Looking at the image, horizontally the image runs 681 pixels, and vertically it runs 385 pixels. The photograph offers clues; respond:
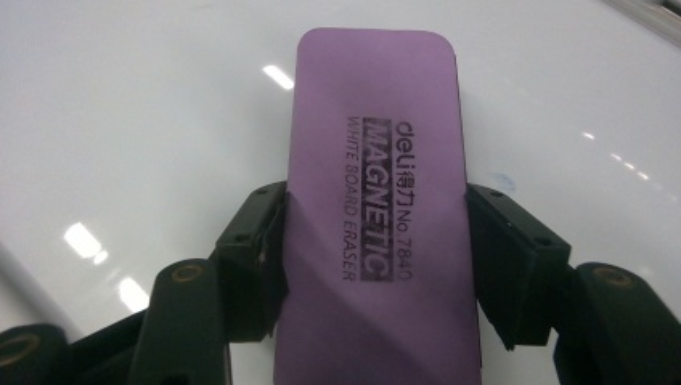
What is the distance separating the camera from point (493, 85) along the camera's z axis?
0.468ft

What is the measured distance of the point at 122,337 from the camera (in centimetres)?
6.1

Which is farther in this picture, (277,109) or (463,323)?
(277,109)

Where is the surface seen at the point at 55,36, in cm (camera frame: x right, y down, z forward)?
(-11.9, -6.5, 14.5)

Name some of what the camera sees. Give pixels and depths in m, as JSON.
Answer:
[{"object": "purple whiteboard eraser", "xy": [378, 161], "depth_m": 0.087}]

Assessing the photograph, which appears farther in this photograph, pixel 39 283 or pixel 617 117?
pixel 617 117

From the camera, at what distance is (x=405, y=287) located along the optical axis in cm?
8.0

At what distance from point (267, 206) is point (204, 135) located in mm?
69

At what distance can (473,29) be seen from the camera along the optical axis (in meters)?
0.150

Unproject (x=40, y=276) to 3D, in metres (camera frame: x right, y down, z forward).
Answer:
(-0.101, 0.029, 0.117)

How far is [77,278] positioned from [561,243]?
0.142 metres

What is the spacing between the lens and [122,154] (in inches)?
5.11

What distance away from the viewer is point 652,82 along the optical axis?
5.73 inches

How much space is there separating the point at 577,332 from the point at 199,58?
0.151 metres

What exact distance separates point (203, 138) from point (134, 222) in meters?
0.039

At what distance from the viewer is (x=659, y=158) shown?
0.446 ft

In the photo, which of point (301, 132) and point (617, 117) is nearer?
point (301, 132)

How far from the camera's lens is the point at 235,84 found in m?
0.139
